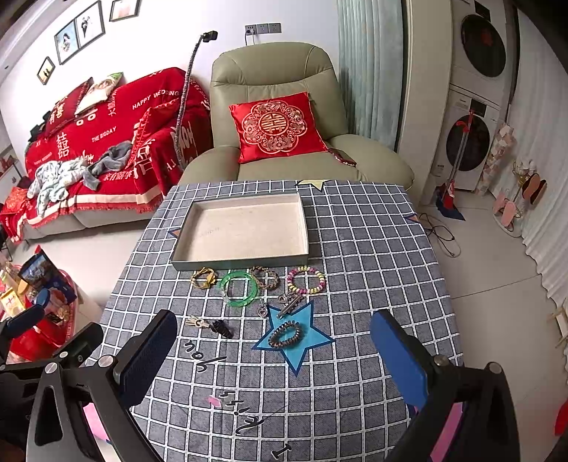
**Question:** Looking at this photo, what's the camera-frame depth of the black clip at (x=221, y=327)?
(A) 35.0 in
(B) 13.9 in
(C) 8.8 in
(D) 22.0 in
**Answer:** B

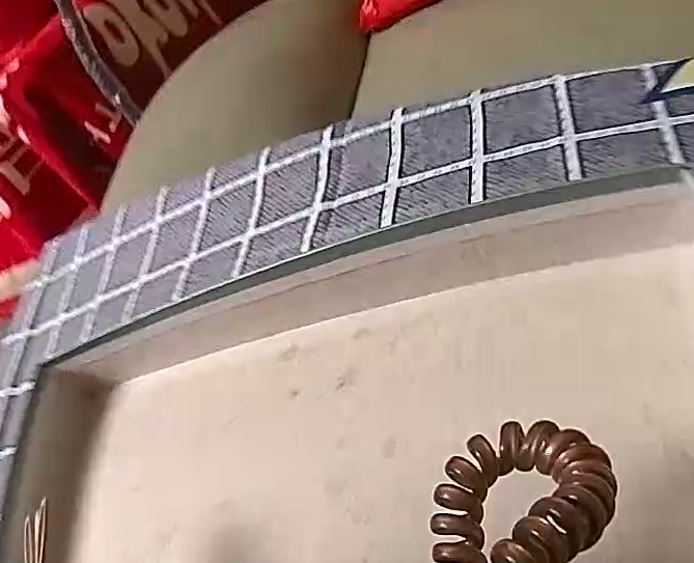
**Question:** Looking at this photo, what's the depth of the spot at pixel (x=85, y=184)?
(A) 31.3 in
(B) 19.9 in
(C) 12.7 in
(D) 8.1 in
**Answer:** A

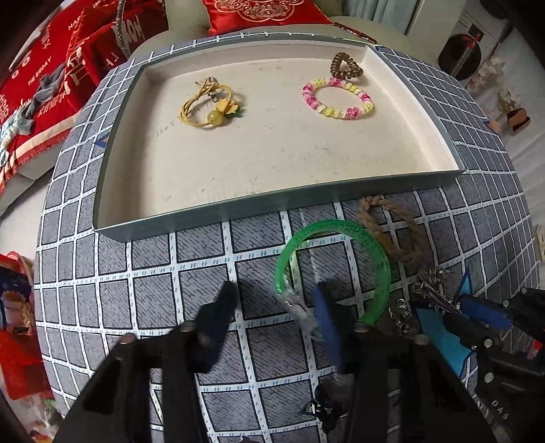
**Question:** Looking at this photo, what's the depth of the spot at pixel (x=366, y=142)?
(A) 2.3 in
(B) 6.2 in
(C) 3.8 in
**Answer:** B

